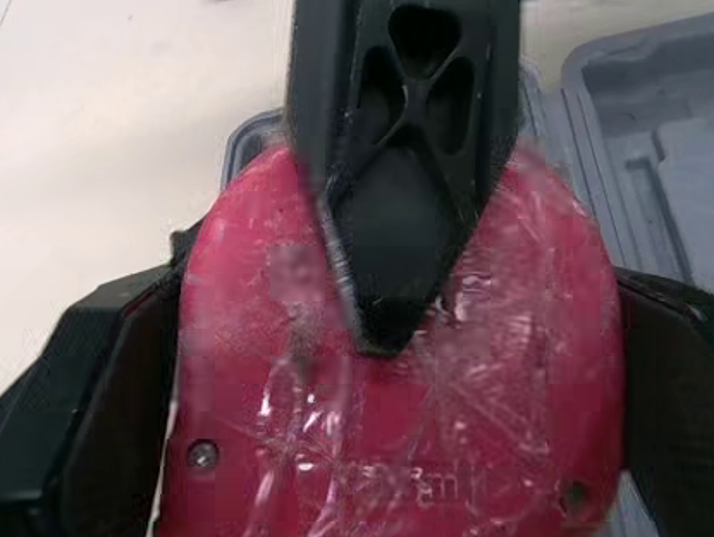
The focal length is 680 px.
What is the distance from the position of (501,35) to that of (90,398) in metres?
0.056

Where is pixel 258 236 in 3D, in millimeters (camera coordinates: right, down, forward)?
(-12, -4, 85)

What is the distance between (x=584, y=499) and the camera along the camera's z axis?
0.083 m

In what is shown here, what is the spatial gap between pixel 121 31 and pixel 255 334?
0.340 metres

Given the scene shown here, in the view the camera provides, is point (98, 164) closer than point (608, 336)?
No

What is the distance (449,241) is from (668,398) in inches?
1.27

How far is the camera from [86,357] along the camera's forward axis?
0.071m

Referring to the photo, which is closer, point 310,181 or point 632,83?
point 310,181

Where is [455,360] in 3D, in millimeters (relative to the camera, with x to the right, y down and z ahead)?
(12, 11, 82)

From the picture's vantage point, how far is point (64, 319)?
0.255 feet

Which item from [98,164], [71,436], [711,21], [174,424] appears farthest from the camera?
[98,164]

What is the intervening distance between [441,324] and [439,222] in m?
0.016

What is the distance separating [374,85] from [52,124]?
320 millimetres

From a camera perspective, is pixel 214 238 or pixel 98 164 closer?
pixel 214 238

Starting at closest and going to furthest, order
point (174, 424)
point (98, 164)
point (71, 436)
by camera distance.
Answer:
1. point (71, 436)
2. point (174, 424)
3. point (98, 164)

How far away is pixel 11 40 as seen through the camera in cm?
39.7

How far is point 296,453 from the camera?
3.16 inches

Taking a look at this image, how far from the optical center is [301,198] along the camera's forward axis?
0.090 metres

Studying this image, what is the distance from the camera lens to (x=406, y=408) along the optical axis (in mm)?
81

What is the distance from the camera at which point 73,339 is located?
7.4cm

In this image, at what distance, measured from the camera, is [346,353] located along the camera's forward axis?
8.2cm

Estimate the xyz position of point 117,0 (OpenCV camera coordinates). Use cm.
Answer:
(-14.2, -15.8, 38.3)
